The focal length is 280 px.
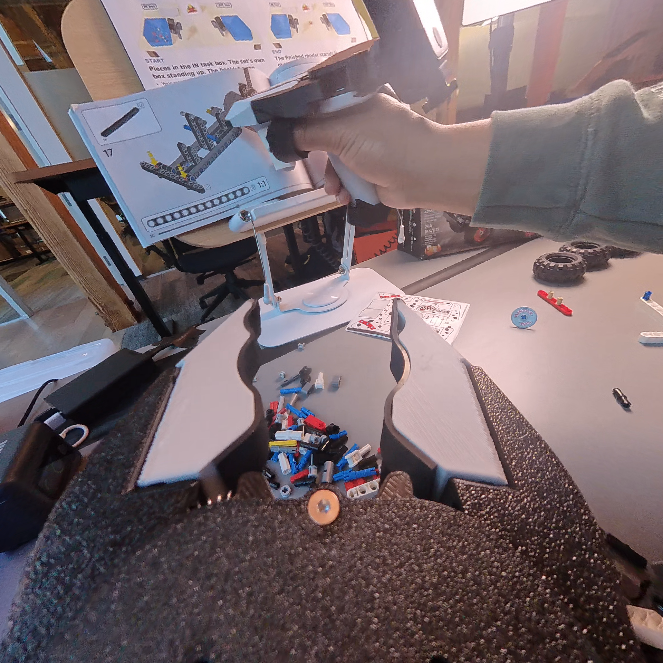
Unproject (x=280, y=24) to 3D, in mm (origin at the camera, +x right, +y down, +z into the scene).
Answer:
(-57, -345, 313)

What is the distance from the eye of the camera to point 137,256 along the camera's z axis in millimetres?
3343

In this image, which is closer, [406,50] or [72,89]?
[406,50]

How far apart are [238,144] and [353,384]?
0.272 metres

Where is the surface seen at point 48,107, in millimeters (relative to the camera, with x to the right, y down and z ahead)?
(-2527, -2001, 2481)

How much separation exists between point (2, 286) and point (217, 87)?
3978 mm

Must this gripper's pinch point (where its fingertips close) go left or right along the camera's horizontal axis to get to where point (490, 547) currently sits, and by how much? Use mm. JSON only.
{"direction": "right", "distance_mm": 27}

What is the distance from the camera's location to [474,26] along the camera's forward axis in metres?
0.461

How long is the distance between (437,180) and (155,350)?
0.409m

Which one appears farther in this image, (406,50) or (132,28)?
(132,28)

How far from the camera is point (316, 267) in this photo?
7.012 feet

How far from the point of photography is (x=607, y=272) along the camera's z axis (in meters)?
0.368

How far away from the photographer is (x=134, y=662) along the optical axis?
0.120ft

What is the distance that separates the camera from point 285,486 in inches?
8.32

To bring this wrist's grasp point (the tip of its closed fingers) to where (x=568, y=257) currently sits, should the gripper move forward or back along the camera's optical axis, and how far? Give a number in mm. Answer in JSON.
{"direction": "forward", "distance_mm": 222}

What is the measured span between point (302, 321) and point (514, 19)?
665 millimetres

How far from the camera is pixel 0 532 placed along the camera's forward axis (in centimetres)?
20.3

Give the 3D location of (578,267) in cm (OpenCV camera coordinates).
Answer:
(31.0, -8.1, 35.0)

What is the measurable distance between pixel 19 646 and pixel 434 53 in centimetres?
26.7

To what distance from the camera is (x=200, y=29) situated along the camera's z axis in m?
0.280

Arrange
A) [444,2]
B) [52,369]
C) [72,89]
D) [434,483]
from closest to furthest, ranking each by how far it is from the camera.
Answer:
[434,483], [444,2], [52,369], [72,89]

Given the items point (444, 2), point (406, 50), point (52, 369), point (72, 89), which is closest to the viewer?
point (406, 50)

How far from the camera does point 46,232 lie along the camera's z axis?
175.9 centimetres

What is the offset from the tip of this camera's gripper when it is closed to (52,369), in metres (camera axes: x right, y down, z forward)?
(-0.968, 0.145, 0.811)

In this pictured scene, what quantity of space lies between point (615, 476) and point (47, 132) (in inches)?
158.39

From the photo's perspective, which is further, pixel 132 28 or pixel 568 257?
pixel 568 257

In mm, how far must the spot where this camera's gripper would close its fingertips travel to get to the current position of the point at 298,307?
293
